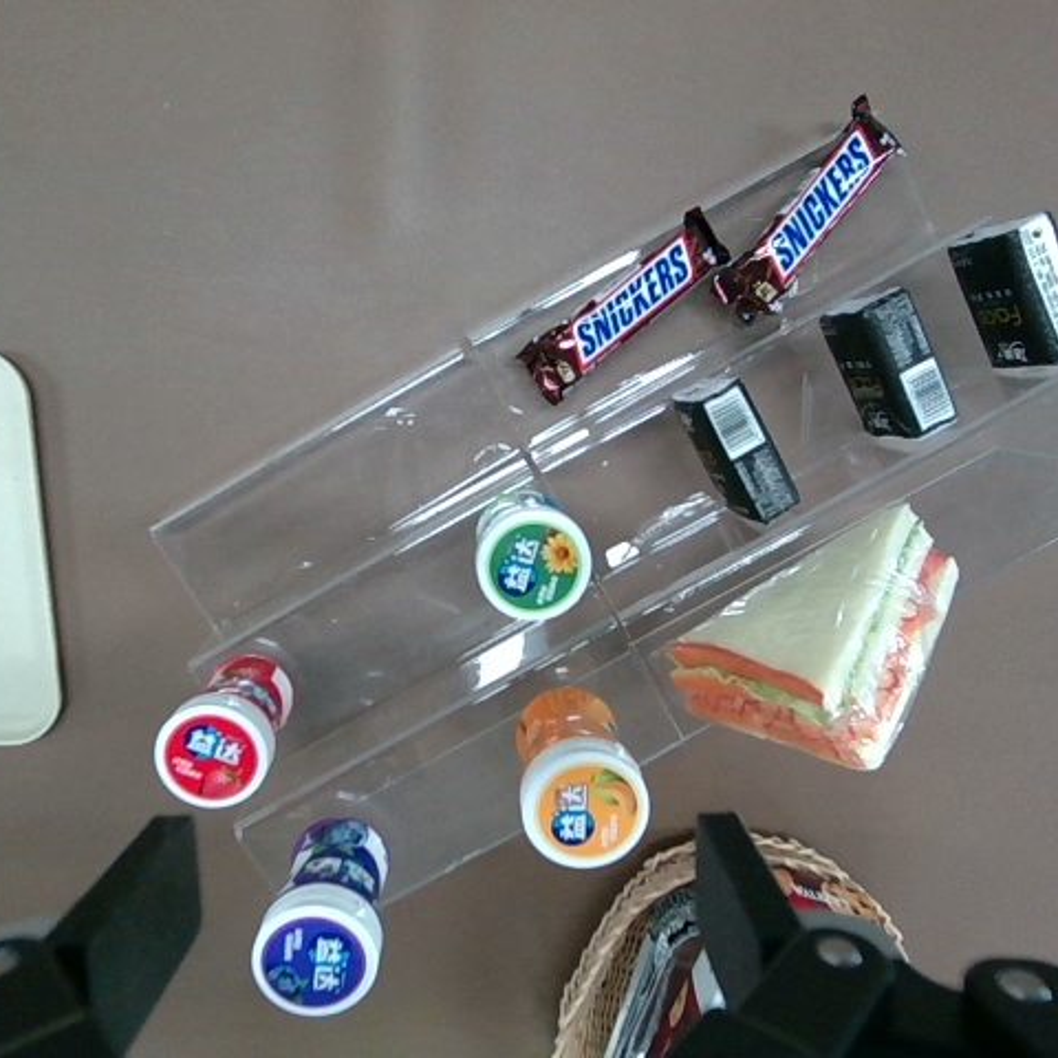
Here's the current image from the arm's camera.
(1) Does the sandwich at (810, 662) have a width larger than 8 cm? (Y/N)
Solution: Y
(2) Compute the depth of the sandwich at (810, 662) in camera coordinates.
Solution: 0.351 m from the camera.
